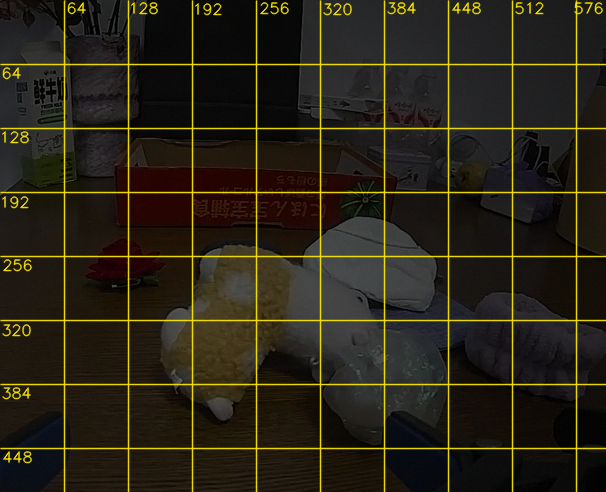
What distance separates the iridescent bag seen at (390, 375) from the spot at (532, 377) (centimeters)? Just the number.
13.6

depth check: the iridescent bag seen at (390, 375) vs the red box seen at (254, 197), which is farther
red box

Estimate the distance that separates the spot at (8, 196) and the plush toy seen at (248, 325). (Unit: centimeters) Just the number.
55.6

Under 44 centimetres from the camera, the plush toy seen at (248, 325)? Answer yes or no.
Yes

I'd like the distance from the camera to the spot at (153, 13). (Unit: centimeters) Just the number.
68.6

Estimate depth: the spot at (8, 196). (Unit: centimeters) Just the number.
62.9

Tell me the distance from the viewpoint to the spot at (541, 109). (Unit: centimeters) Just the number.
100.4

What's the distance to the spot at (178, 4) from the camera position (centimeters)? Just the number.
69.3

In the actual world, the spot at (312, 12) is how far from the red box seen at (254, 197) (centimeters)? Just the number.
48.8

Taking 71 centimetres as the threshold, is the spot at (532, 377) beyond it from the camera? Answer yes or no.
No

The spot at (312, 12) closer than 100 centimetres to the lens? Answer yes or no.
Yes

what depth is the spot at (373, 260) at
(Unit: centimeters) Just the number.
40.8

